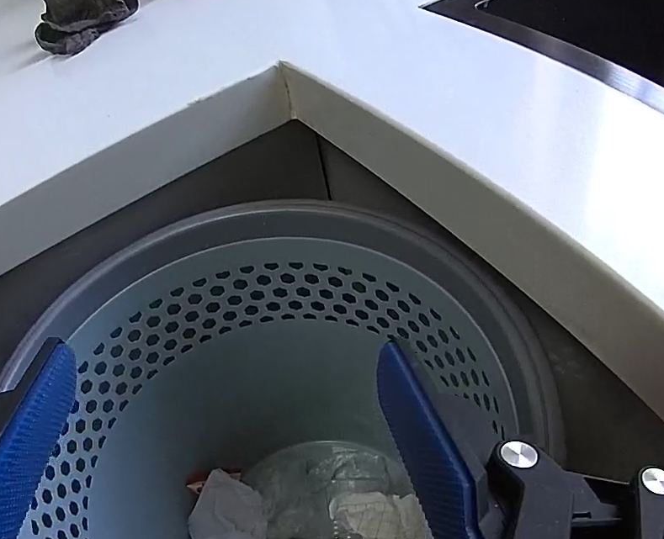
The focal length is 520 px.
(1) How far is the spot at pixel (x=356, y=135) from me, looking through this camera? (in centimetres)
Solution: 23.4 cm
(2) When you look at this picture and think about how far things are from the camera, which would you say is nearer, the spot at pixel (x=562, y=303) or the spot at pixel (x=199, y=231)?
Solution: The spot at pixel (x=562, y=303)
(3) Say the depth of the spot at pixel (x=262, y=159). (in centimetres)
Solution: 29.2 cm
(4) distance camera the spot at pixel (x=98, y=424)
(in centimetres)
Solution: 28.6 cm
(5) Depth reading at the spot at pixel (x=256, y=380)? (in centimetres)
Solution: 36.7 cm
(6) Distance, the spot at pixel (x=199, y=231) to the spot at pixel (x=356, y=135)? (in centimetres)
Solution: 10.2 cm
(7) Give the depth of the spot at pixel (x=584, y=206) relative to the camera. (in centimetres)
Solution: 15.6 cm
